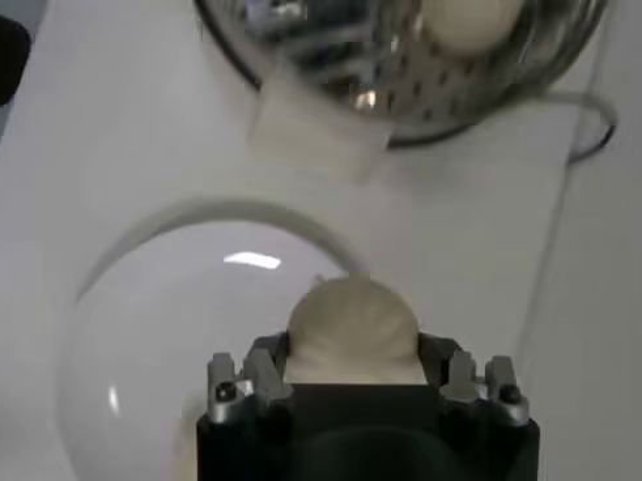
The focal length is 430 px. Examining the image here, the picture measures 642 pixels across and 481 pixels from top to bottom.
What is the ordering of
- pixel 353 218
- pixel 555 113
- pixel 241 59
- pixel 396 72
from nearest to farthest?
pixel 241 59 < pixel 396 72 < pixel 353 218 < pixel 555 113

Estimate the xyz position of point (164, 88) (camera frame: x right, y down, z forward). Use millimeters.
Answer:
(-154, -150, 431)

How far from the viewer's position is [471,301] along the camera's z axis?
1.652 ft

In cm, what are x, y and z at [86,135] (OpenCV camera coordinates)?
(-22.1, -10.0, 41.6)

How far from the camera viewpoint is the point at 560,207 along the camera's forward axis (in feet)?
1.735

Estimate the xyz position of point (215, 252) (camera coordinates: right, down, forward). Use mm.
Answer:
(-103, 12, 424)

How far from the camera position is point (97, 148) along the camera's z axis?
41.8cm

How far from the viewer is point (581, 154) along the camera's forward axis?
53.0 centimetres

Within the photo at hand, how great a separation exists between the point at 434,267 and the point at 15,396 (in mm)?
437

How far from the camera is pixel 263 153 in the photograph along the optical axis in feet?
1.478

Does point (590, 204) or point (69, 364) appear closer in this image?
point (69, 364)

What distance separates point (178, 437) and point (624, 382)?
481 mm

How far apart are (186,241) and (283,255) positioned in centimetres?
9.4

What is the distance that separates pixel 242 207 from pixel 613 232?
417mm

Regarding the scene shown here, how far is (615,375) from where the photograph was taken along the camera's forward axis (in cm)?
46.6

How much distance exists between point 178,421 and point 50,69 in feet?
1.169

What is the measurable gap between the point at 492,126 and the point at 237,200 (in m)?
0.311

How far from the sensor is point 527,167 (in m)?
0.519

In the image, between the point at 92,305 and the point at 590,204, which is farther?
the point at 590,204

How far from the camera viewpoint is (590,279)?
47.8cm

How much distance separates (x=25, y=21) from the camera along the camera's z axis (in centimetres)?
85.6

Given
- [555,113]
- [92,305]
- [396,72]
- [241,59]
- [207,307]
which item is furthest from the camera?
[555,113]
